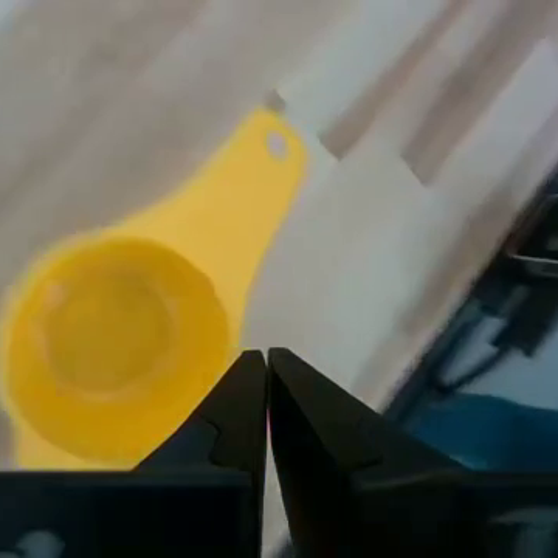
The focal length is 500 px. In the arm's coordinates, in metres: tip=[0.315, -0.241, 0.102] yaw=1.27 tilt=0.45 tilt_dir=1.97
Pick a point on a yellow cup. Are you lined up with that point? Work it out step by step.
Yellow cup: at (124, 337)
Where the gripper would land: (159, 317)
Offset right in the image ≈ -0.014 m
Offset up in the image ≈ -0.008 m
Image right, in the arm's axes = (cos(yaw), sin(yaw)) = (cos(1.27), sin(1.27)) = (0.296, 0.955)
Image up, in the arm's axes = (-sin(yaw), cos(yaw)) = (-0.955, 0.296)
Move = offset right * image right + offset up * image up = -0.014 * (0.296, 0.955) + (-0.008) * (-0.955, 0.296) = (0.003, -0.016) m
New position = tip + move = (0.315, -0.241) + (0.003, -0.016) = (0.318, -0.257) m
Distance to move = sqrt(0.003^2 + (-0.016)^2) = 0.016 m
Lined up (within 0.02 m)? 0.016 < 0.02, so yes
